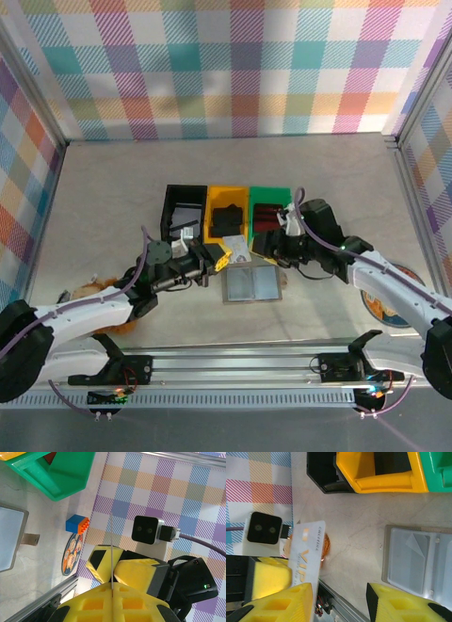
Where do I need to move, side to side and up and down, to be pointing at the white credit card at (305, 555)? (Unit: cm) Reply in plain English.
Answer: To point right at the white credit card at (305, 555), I need to shift 2.7 centimeters left and 1.0 centimeters up.
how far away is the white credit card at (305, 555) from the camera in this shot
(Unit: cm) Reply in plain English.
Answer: The estimated depth of the white credit card at (305, 555) from the camera is 11.3 centimeters.
